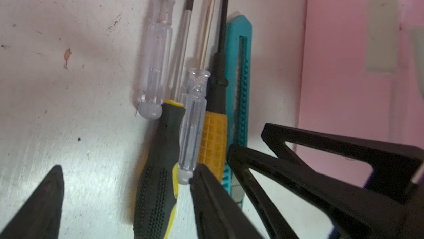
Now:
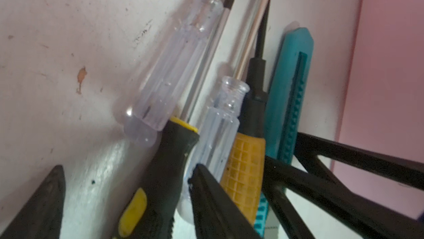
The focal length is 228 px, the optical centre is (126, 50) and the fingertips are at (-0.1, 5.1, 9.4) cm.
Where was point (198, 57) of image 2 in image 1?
[169, 48]
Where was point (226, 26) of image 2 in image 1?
[190, 25]
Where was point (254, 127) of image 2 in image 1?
[218, 106]
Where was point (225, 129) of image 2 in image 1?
[197, 109]
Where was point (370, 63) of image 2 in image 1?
[316, 50]
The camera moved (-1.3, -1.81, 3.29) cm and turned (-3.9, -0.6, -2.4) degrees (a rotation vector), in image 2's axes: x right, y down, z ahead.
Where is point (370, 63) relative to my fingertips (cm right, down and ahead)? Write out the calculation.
Match in image 1: (316, 50)
Lens distortion: small
Corrected for the turn = (316, 50) rotated by (3.9, 0.6, 2.4) degrees = (320, 42)
Shift in x = 320 - 370 = -50 px
Pixels from centre = 320 - 126 = 194 px
Depth = (focal length * move right - pixels from centre * move ahead) / shift = (228 * (-1.3) - 194 * 3.29) / (-50) = (-296.4 - 638.26) / (-50) = -934.66 / (-50) = 18.7 cm
Right of the camera ~ 20.2 cm
Down from the camera ~ 1.0 cm
Offset = (right, down, depth) - fingertips = (20.2, 1.0, 18.7) - (-0.1, 5.1, 9.4) = (20.3, -4.1, 9.3) cm
If I closed now, would that point be between the fingertips? no
